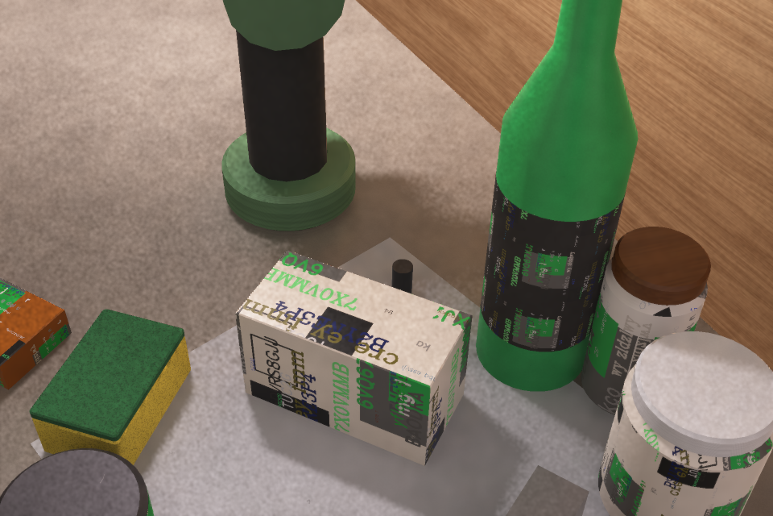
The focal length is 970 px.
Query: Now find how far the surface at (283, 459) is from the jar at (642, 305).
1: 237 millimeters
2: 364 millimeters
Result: 1
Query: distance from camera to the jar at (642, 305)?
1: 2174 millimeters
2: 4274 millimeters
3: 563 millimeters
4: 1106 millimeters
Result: 3
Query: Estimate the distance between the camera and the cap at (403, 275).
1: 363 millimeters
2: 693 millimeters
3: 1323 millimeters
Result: 2
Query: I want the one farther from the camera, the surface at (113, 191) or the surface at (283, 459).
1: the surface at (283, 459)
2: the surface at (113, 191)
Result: 2
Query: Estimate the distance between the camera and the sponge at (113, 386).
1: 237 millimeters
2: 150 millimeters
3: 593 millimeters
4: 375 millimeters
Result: 3
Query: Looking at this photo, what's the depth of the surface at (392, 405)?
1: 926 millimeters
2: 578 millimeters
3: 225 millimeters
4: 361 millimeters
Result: 2
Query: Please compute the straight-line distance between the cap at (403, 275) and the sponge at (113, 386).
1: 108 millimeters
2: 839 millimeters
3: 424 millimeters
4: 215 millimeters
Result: 4
